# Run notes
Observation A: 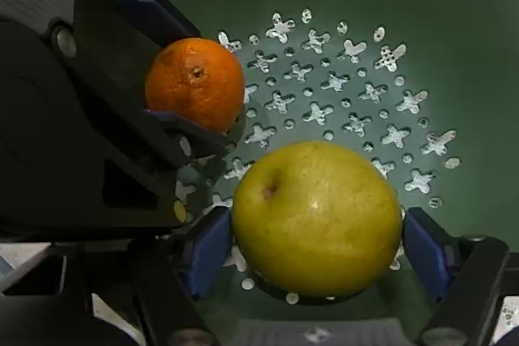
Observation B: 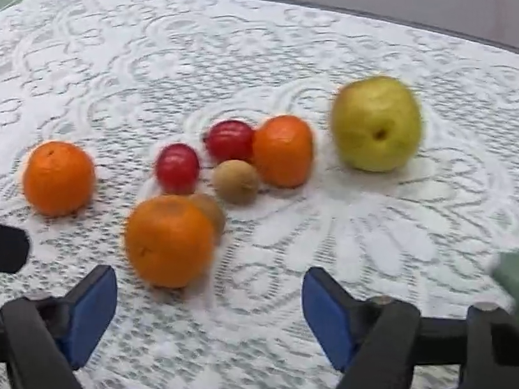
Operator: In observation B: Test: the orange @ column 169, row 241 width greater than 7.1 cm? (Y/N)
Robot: N
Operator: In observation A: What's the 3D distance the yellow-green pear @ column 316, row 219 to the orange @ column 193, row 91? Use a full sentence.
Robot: The estimated distance from the orange @ column 193, row 91 to the yellow-green pear @ column 316, row 219 is 8 cm.
